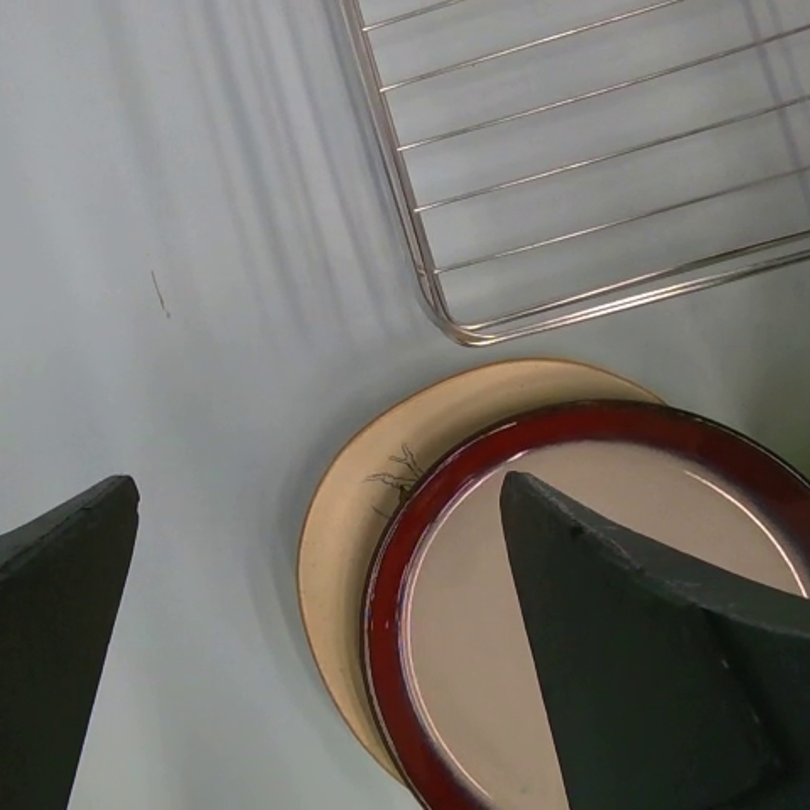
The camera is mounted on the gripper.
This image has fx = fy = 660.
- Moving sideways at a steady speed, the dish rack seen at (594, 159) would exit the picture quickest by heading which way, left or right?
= right
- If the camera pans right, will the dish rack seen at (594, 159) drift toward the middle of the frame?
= yes
